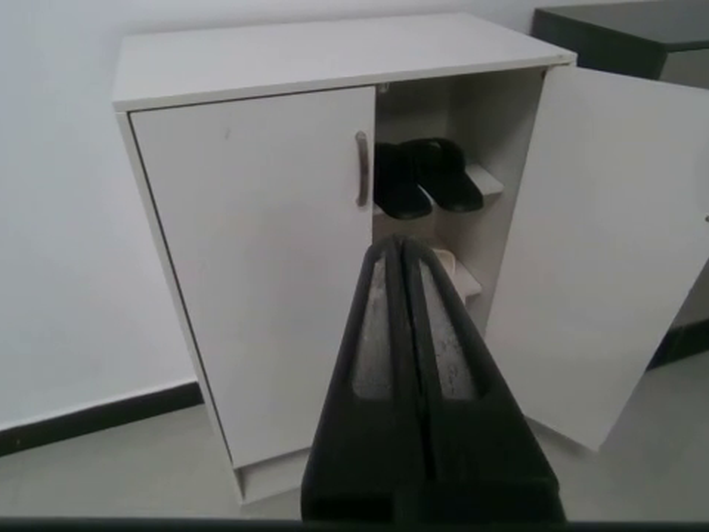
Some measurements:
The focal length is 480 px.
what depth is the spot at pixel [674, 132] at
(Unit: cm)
51.1
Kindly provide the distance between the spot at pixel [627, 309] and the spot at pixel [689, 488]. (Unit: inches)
21.6
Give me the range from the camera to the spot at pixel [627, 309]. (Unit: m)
0.649
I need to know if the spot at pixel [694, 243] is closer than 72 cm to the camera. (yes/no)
Yes
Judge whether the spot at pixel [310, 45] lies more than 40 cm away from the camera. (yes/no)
Yes
